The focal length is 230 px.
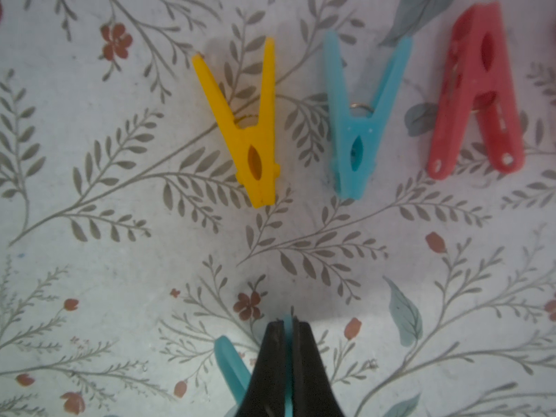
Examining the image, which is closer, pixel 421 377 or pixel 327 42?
pixel 327 42

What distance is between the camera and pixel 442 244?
9.7 centimetres

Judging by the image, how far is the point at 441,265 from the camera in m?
0.098

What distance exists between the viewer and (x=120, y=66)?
0.094 meters

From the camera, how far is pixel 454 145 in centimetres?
8.0

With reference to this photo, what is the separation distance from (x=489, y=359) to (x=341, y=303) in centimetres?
7.3

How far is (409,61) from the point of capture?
8.8 cm

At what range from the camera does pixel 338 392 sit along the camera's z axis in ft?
0.360

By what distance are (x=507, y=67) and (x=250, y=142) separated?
3.63 inches

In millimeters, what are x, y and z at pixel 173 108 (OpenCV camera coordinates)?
(-42, -38, 96)

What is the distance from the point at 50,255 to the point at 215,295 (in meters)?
0.074

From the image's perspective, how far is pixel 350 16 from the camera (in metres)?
0.087

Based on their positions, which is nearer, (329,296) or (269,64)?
(269,64)

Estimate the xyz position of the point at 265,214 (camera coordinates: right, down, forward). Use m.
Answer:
(-0.005, 0.002, 0.100)

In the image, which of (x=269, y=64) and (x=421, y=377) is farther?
(x=421, y=377)

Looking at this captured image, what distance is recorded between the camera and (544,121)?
0.088 metres

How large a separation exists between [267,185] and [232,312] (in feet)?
0.190
